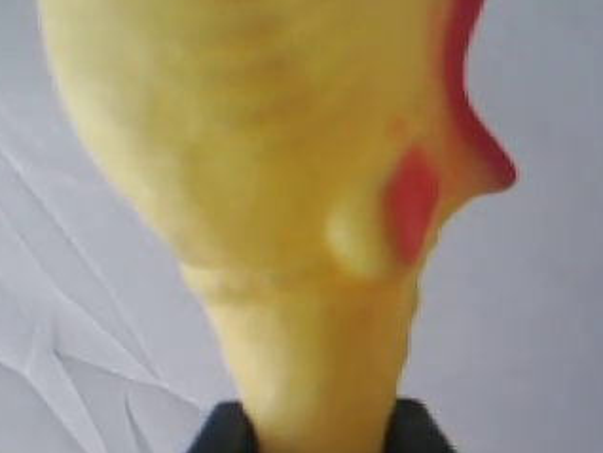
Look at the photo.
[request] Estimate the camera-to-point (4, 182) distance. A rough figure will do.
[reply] 15 in
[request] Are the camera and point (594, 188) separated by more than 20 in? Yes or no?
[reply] No
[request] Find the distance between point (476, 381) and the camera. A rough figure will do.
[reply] 17 in
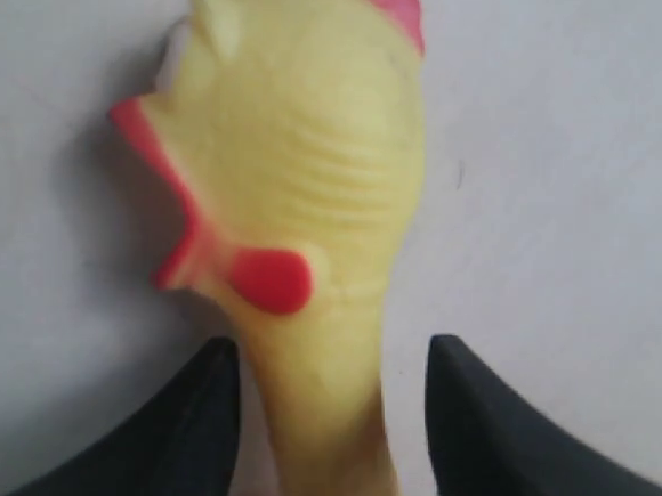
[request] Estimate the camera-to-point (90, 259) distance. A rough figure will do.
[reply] 5 in
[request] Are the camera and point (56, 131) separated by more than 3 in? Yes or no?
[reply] Yes
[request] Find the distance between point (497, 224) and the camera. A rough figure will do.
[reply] 6 in
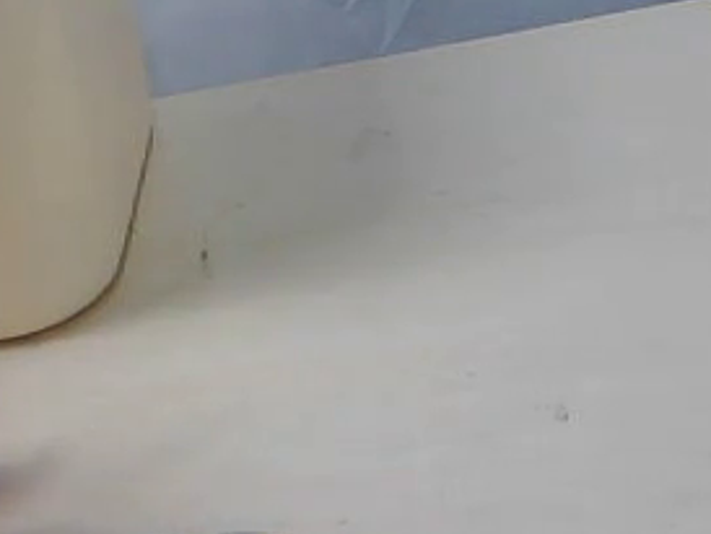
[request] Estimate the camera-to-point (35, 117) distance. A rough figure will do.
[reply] 18 in
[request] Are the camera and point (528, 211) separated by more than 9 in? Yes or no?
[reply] Yes
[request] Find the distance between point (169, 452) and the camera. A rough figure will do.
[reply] 17 in
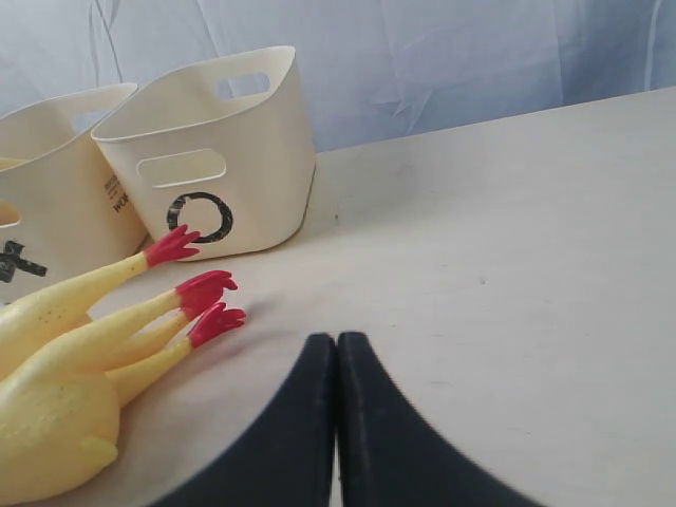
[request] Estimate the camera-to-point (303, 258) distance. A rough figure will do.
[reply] 19 in
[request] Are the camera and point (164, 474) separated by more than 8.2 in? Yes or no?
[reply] Yes
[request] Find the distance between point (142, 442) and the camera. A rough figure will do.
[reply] 14 in
